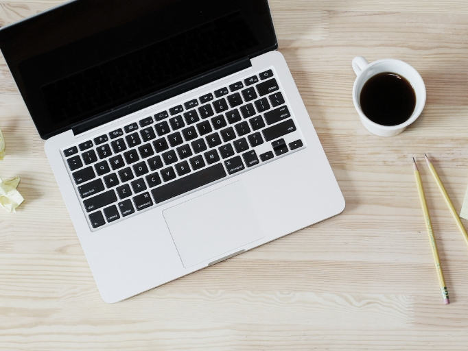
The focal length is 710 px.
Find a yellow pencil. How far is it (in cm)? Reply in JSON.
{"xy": [431, 234], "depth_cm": 88.1}
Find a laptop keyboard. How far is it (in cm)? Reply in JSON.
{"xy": [182, 149], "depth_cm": 87.4}
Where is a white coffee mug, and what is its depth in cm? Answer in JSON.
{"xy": [383, 67], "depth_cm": 86.0}
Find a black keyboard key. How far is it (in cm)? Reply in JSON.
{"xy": [189, 182], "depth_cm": 86.9}
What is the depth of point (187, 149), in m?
0.874
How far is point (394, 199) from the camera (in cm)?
89.6
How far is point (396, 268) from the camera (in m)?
0.887
